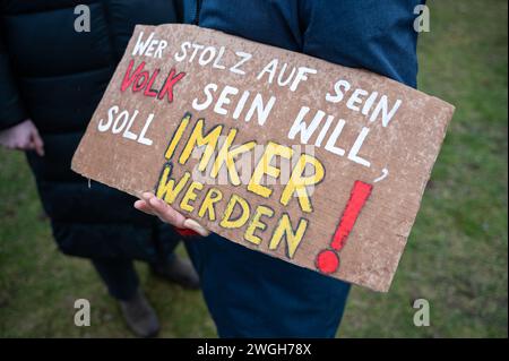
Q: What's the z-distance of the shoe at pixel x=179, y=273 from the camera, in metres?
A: Depth: 1.885 metres.
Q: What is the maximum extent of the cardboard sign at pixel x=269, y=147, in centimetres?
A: Around 49.5 centimetres long.
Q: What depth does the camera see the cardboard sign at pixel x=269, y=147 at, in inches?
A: About 39.7 inches.
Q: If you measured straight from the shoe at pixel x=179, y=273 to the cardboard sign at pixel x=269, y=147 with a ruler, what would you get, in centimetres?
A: 95.9 centimetres
